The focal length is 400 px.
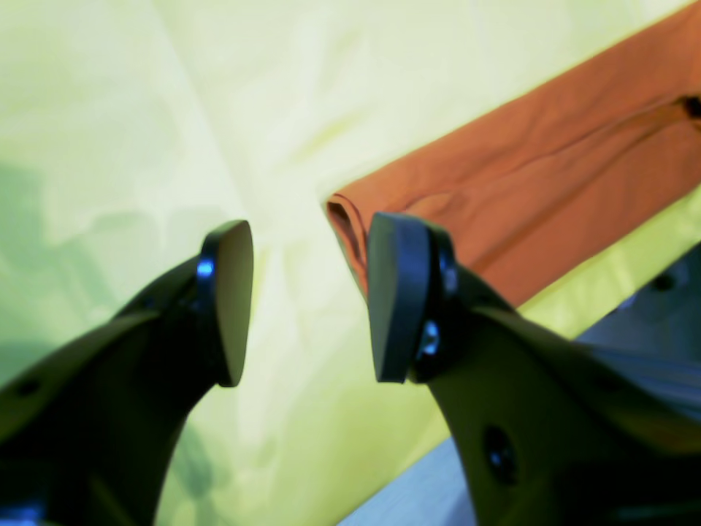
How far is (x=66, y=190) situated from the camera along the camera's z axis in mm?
179

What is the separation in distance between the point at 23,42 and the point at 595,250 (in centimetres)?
42.6

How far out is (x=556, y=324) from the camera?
0.35m

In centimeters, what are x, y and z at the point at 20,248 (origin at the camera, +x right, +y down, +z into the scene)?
(-15.2, -0.7, 17.1)

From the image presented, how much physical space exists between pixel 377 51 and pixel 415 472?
0.29m

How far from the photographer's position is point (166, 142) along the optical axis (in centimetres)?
20.2

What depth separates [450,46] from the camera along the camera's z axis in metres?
0.30

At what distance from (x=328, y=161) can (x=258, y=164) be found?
49 millimetres

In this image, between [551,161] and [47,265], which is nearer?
[47,265]

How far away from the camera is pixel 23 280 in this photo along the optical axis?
17.3cm

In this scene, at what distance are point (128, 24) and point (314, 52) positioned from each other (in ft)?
0.35

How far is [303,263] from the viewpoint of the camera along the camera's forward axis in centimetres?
24.2

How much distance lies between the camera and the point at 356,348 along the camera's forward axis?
25.9 centimetres

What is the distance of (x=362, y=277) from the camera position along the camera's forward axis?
0.857 feet

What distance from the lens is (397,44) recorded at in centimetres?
27.9

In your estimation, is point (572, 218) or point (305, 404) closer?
point (305, 404)

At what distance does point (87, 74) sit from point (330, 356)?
0.20 metres

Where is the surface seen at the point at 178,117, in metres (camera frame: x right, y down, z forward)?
(-0.092, -0.077, 0.205)

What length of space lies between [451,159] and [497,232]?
68 millimetres

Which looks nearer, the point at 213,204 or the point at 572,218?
the point at 213,204

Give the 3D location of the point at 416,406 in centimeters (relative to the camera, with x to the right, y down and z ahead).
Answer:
(4.5, 9.9, 27.5)
